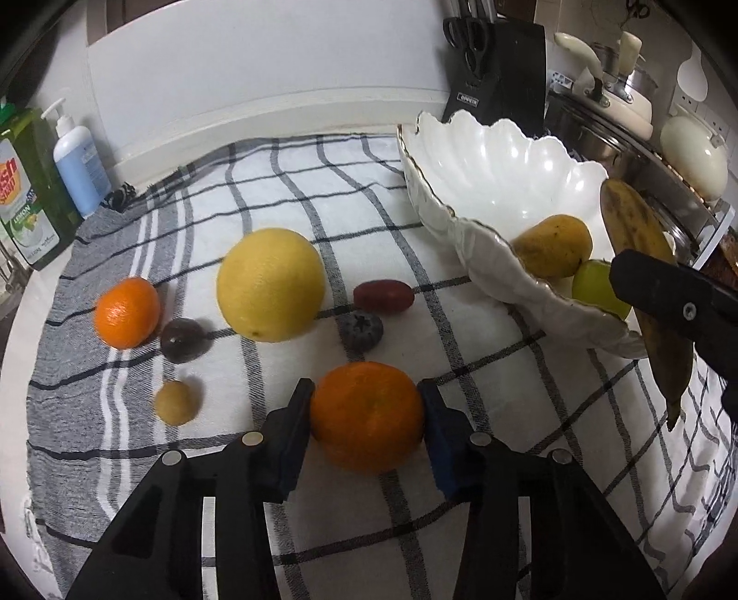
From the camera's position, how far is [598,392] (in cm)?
13.6

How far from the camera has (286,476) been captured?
7.0cm

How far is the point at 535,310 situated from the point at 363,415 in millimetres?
98

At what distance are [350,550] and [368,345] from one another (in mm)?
102

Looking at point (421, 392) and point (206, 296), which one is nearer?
point (421, 392)

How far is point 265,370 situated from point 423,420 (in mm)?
86

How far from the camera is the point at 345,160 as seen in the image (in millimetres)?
278

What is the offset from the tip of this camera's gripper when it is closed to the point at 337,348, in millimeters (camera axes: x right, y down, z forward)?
(-15, -16, 20)

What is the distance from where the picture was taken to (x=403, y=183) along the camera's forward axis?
25.2 cm

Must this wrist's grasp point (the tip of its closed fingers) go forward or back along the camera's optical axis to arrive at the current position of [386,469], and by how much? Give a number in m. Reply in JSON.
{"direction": "back", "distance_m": 0.036}

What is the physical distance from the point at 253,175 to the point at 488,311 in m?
0.259

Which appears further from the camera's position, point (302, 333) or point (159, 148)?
point (159, 148)

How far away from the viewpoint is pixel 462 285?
0.181 m

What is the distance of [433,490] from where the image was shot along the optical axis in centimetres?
11.0

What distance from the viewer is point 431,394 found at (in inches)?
4.11

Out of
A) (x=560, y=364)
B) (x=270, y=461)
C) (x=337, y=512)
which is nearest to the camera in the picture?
(x=270, y=461)

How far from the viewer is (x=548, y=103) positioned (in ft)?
1.083

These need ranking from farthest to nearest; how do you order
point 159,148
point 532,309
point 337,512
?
point 159,148
point 532,309
point 337,512

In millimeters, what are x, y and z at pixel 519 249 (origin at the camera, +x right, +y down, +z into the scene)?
(106, -44, 171)

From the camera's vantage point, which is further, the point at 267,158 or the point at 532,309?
the point at 267,158

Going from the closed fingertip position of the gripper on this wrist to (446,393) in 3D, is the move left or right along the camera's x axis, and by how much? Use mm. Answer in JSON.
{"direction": "right", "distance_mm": 42}

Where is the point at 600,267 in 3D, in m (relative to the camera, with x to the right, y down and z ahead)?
(0.148, -0.029, 0.132)

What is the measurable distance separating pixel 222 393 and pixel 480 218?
231mm

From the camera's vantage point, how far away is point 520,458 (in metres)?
0.070

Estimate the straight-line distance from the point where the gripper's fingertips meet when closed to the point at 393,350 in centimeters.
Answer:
3.0

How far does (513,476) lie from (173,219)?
307 mm

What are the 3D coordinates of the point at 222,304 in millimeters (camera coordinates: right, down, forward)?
(-66, -4, 120)
